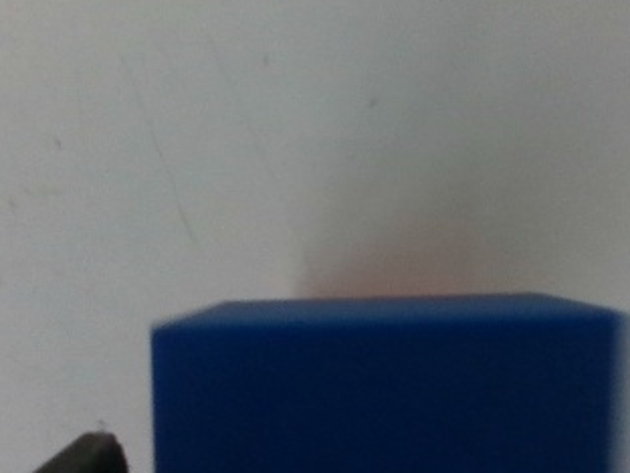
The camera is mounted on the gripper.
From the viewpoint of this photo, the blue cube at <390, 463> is 142 mm away.
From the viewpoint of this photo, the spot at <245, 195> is 250 mm away.
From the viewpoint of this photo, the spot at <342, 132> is 251 mm away.
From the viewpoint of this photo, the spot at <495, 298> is 248 mm away.
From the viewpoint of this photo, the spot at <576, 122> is 249 mm away.
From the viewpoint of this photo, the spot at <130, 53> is 250 mm away.
